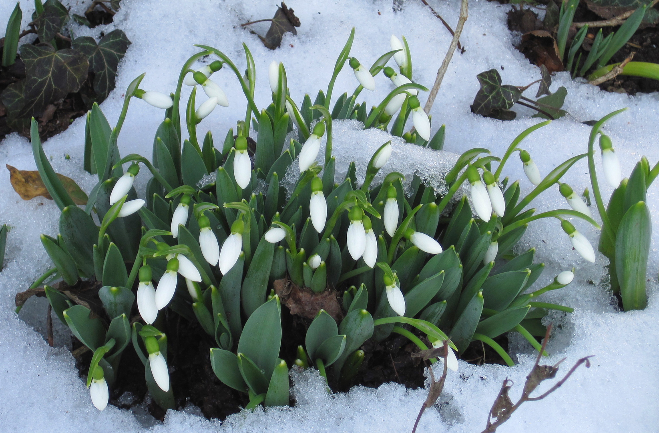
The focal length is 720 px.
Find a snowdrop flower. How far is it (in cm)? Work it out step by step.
Pixel: (157, 363)
Opposite edges: (149, 336), (166, 391)
Size in pixels = sqrt((166 - 149)^2 + (391 - 336)^2) = 58 px
Actual size ≈ 2.2 cm
Distance from the camera = focal length * actual size / size in pixels = 720 * 2.2 / 58 = 27.3 cm
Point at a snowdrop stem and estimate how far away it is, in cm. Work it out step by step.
Pixel: (594, 174)
Opposite edges: (597, 121), (613, 244)
Size in pixels = sqrt((613 - 597)^2 + (244 - 121)^2) = 124 px
Actual size ≈ 5.8 cm
Distance from the camera = focal length * actual size / size in pixels = 720 * 5.8 / 124 = 33.7 cm
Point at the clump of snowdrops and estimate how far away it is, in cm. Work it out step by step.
Pixel: (292, 235)
Opposite edges: (43, 239), (593, 223)
Size in pixels = sqrt((593 - 43)^2 + (239 - 223)^2) = 550 px
Actual size ≈ 24.8 cm
Distance from the camera = focal length * actual size / size in pixels = 720 * 24.8 / 550 = 32.5 cm
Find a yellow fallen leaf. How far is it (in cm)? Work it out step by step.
Pixel: (37, 187)
Opposite edges: (9, 178), (86, 195)
Size in pixels = sqrt((86 - 9)^2 + (195 - 178)^2) = 79 px
Actual size ≈ 4.2 cm
Distance from the camera = focal length * actual size / size in pixels = 720 * 4.2 / 79 = 38.3 cm
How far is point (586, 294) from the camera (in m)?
0.37
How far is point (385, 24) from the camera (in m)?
0.52
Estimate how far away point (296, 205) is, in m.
0.34
